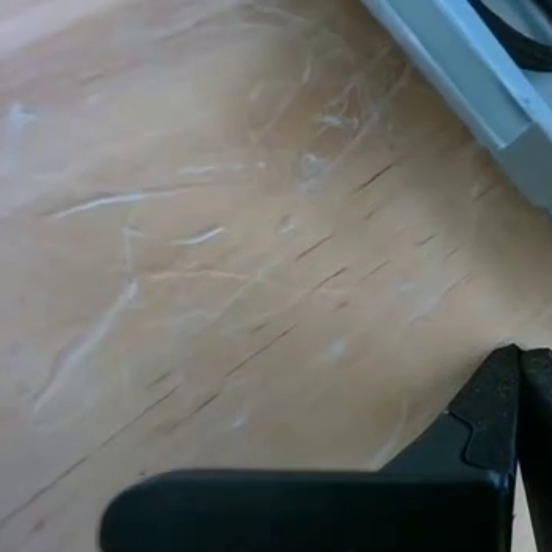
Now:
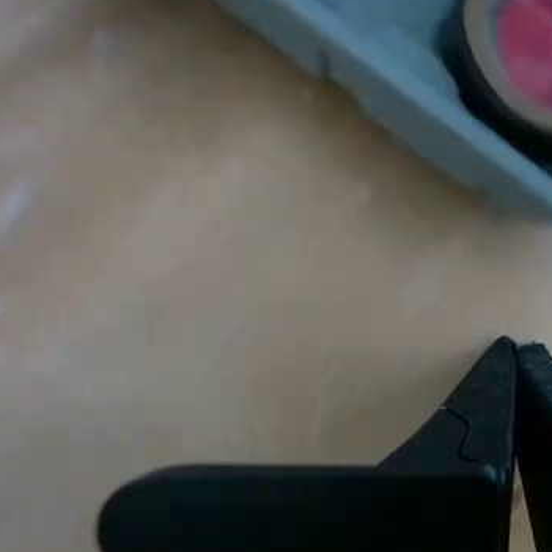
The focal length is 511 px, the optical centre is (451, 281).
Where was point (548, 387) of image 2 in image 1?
on the gripper
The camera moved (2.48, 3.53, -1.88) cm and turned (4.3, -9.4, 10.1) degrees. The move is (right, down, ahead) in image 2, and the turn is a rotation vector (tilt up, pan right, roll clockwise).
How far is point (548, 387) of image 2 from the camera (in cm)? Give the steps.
Match in image 1: it moves with the camera, so can't triangulate
Estimated depth ≈ 8.2 cm
